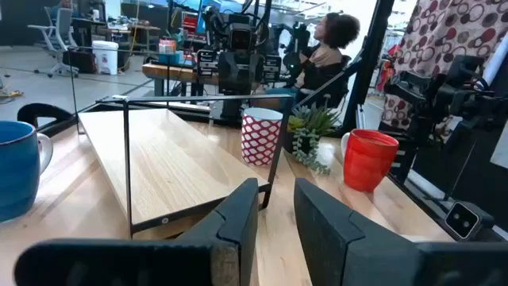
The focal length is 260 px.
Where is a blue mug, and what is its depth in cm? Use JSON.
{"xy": [17, 168], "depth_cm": 28.8}
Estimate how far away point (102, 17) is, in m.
4.181
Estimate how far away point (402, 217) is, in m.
0.433
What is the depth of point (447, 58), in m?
2.036
